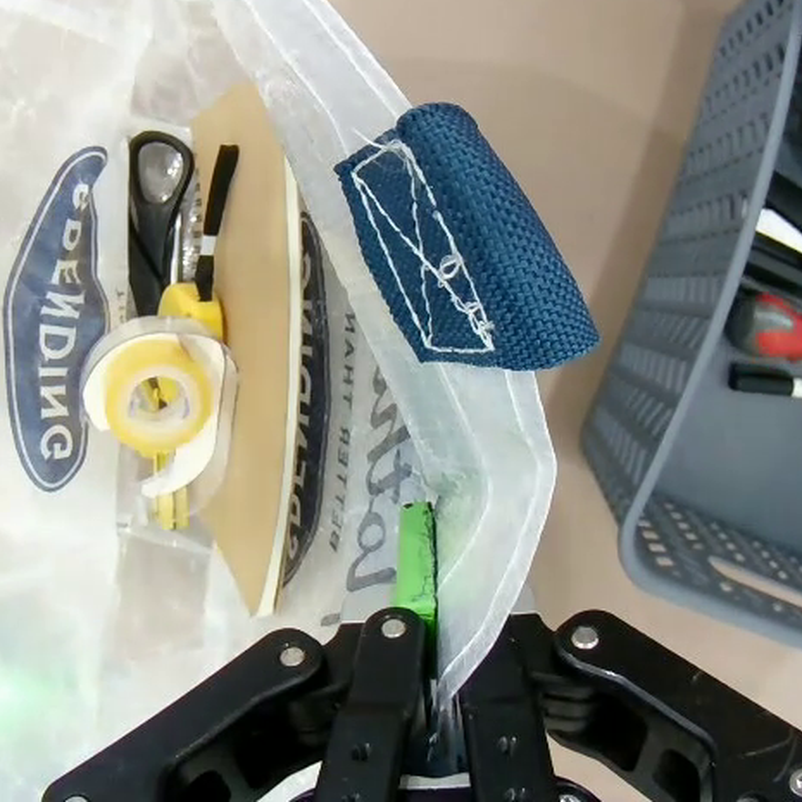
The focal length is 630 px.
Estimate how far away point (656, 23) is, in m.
0.28
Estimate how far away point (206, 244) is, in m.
0.21
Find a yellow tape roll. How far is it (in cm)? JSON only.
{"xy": [149, 430], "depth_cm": 21.0}
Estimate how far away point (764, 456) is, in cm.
29.6
